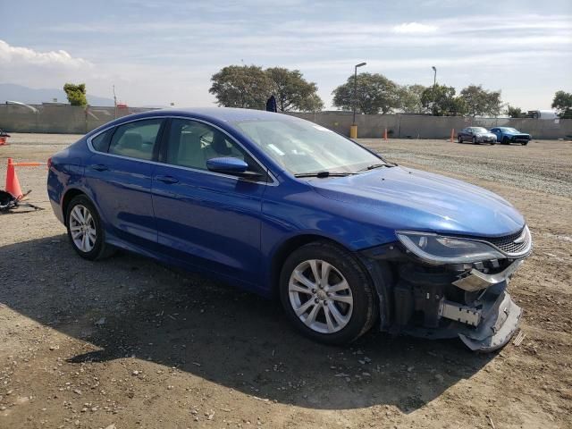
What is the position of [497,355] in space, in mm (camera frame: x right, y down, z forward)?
(1513, 1008, 3373)

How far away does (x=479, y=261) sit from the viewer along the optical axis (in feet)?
9.95

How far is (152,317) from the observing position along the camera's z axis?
12.8 ft

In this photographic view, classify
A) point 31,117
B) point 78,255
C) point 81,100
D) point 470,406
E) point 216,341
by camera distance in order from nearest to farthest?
1. point 470,406
2. point 216,341
3. point 78,255
4. point 31,117
5. point 81,100

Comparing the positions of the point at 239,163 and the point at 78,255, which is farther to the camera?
the point at 78,255

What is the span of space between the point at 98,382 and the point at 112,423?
0.44 meters

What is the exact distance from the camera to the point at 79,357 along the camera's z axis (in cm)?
329

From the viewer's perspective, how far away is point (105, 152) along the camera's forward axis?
5.00 metres

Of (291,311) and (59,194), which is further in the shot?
(59,194)

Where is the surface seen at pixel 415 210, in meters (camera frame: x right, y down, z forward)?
(0.88, -0.03, 3.20)

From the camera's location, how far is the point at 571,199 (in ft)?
31.8

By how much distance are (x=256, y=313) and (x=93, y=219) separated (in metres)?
2.22

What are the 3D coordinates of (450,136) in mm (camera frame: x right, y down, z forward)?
(15969, -7615, 45875)

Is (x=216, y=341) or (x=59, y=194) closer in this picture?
(x=216, y=341)

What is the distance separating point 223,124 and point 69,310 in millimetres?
2062

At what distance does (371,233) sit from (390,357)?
3.05 feet

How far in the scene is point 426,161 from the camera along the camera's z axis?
59.0 feet

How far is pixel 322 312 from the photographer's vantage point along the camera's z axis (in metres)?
3.52

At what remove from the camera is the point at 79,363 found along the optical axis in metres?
3.21

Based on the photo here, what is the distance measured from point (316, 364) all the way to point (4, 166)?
43.2 ft

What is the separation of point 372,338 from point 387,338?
4.7 inches

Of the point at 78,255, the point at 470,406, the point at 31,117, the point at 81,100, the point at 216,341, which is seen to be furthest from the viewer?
the point at 81,100

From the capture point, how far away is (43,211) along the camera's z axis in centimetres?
757
